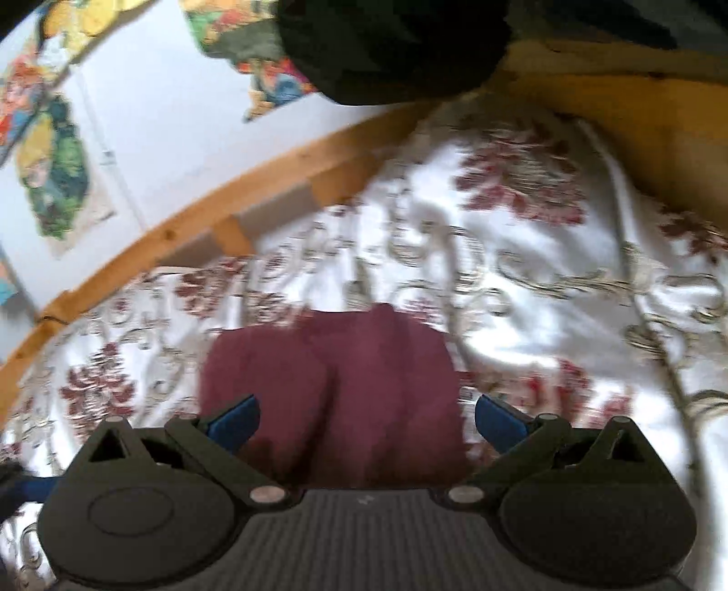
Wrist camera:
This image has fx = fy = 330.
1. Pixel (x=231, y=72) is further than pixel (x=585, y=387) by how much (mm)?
295 millimeters.
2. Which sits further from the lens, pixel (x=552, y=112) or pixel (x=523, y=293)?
Pixel (x=552, y=112).
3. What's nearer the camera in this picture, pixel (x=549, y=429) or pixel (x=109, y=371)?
Pixel (x=549, y=429).
